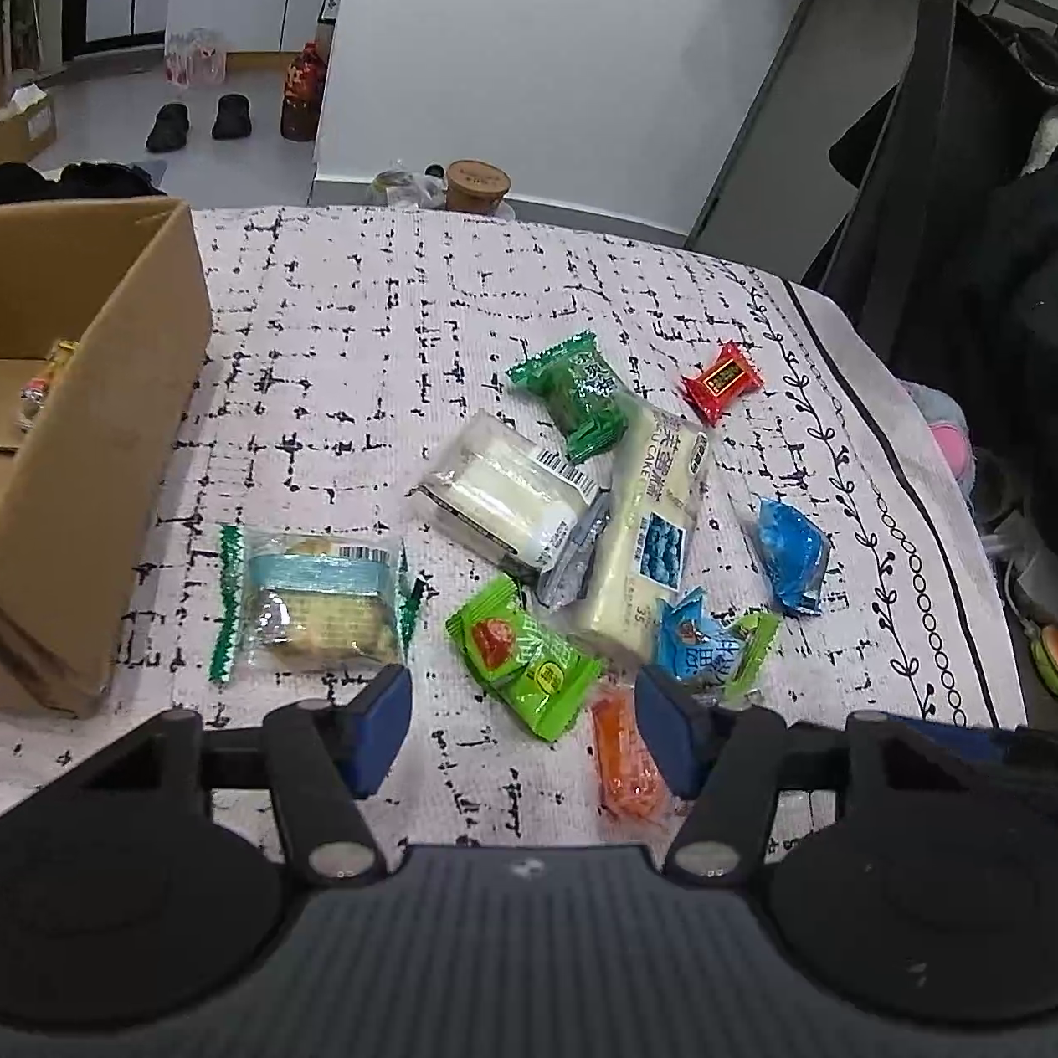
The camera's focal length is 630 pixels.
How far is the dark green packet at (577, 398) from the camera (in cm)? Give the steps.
True span ≈ 4.0 cm
Edge pixels: (549, 415), (617, 376)
Span in the image = √((617 − 549)² + (415 − 376)²) = 78 px
Distance = focal length × true span ÷ span in the image = 630 × 4.0 ÷ 78 = 32.3 cm
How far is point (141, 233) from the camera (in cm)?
22.6
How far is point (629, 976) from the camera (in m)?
0.043
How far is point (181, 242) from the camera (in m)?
0.220
